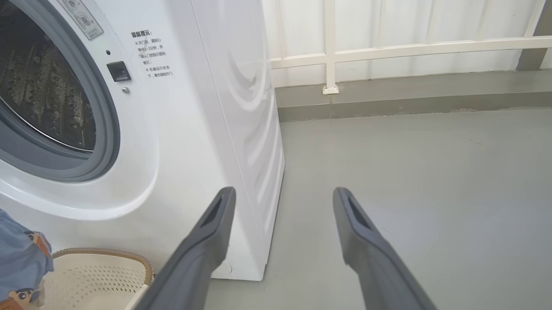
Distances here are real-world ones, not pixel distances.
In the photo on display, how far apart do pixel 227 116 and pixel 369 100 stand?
822 mm

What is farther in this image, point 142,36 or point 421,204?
point 421,204

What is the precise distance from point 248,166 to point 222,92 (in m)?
0.15

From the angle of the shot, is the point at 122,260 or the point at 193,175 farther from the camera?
the point at 122,260

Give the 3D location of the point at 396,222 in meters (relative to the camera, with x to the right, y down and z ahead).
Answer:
(0.293, 0.166, 0.595)

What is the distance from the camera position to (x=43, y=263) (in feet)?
1.09

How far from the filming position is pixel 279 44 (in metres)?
1.02

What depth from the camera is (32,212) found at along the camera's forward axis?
1.501 ft

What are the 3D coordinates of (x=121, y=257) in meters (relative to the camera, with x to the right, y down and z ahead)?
(-0.305, 0.203, 0.476)

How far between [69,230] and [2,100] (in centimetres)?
27.1

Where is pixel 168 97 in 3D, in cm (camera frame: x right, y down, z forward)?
(-12.0, -6.4, 27.1)

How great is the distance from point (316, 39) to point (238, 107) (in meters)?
0.77

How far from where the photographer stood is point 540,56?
3.314 feet

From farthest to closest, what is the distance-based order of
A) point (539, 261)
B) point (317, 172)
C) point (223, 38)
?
point (317, 172) > point (539, 261) > point (223, 38)

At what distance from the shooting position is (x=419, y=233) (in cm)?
56.0

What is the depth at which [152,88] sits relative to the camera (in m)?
0.27

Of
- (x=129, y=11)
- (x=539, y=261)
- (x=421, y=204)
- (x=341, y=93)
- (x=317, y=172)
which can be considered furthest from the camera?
(x=341, y=93)

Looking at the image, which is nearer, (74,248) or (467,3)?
(74,248)

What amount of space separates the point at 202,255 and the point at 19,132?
0.58 m

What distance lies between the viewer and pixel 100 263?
51.0 cm

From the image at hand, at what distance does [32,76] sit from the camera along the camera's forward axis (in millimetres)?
498

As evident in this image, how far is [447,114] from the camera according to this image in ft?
3.14

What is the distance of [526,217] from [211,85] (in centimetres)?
73.8
